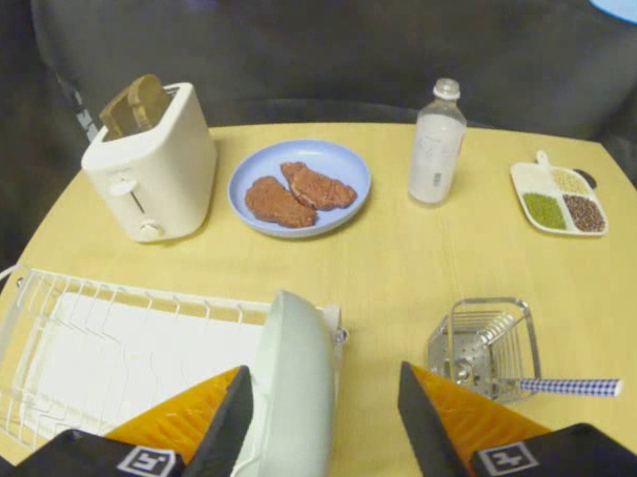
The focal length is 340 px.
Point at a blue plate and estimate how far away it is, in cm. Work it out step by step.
Pixel: (330, 158)
Edge pixels: (231, 205), (369, 170)
Apparent span = sqrt((369 - 231)^2 + (205 - 170)^2) = 142 px
Real span ≈ 20.8 cm
Distance = focal length * real span / apparent span = 340 * 20.8 / 142 = 49.8 cm
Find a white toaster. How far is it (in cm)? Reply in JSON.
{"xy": [148, 168], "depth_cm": 35.4}
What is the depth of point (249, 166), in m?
0.528
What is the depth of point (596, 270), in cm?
38.3
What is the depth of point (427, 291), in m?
0.388
